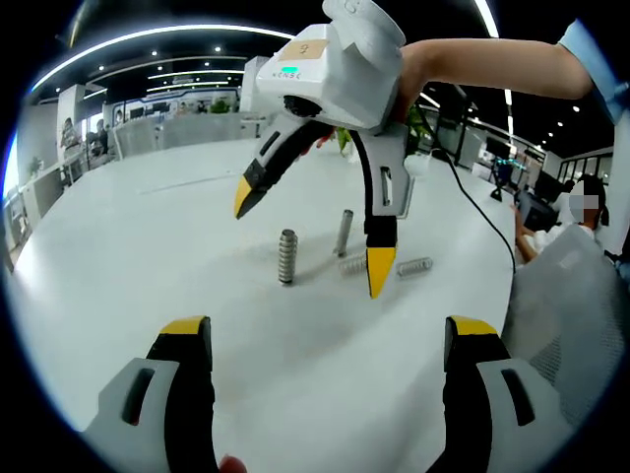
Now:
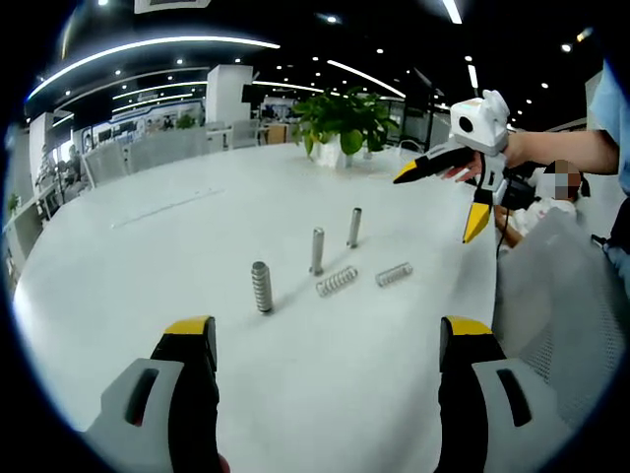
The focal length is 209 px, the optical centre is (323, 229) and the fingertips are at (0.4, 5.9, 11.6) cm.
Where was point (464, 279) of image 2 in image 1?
[480, 281]
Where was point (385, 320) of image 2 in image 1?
[401, 308]
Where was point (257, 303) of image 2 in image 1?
[279, 272]
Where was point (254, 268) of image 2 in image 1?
[283, 234]
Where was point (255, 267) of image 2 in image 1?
[284, 234]
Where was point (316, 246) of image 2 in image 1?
[343, 228]
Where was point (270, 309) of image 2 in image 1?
[291, 281]
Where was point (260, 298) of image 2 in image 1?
[284, 266]
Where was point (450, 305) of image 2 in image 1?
[464, 304]
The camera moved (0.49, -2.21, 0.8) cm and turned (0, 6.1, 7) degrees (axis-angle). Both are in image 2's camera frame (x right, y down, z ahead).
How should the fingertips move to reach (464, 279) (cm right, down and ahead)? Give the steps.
In image 1: (480, 281)
Lens distortion: too large to triangulate
Depth by eye: about 24.4 cm
Right of the camera: about 20.2 cm
Down from the camera: about 7.1 cm
Offset = (right, down, depth) - fingertips = (20.2, 7.1, 24.4) - (0.4, 5.9, 11.6) = (19.8, 1.2, 12.8) cm
Between the fingers? no
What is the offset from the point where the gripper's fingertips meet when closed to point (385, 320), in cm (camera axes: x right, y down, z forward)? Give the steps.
In image 1: (401, 308)
Lens distortion: too large to triangulate
Depth by eye: about 18.9 cm
Right of the camera: about 6.2 cm
Down from the camera: about 9.1 cm
Offset = (right, down, depth) - fingertips = (6.2, 9.1, 18.9) - (0.4, 5.9, 11.6) = (5.8, 3.2, 7.3) cm
Between the fingers? no
